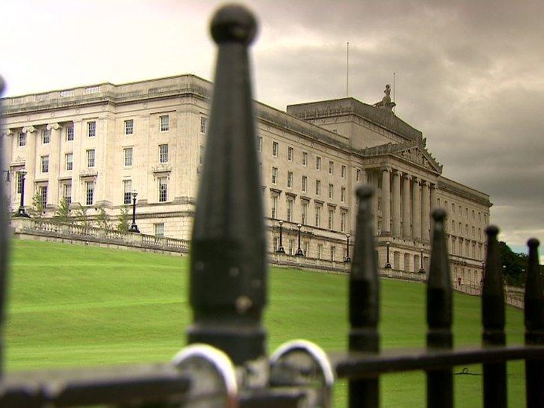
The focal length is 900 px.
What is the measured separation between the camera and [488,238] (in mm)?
4710

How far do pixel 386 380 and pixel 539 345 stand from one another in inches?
514

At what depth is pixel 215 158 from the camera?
269 cm

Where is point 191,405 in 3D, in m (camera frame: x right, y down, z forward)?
(-0.21, 0.54, 2.40)

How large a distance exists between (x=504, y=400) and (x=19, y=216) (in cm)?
5265

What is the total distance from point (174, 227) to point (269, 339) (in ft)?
179

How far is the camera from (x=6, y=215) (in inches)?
86.6

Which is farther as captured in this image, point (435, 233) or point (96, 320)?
point (96, 320)

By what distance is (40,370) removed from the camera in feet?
7.31

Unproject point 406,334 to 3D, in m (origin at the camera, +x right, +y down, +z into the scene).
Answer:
(4.75, 4.61, 31.87)

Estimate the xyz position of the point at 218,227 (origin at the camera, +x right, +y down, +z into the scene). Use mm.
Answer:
(-158, 70, 2644)

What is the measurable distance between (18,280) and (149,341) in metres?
9.79

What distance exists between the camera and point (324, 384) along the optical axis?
9.33 feet

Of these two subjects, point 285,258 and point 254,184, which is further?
point 285,258

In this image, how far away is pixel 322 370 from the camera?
9.38 ft

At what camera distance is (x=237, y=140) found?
106 inches

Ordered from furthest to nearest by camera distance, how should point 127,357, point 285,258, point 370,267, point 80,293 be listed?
1. point 285,258
2. point 80,293
3. point 127,357
4. point 370,267

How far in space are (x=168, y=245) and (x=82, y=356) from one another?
42.7m

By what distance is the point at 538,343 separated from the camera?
5.15m

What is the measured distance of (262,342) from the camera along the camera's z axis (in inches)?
107

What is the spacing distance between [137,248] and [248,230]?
5503 cm

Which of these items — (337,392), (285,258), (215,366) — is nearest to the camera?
(215,366)

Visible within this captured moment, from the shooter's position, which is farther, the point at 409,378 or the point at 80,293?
the point at 80,293
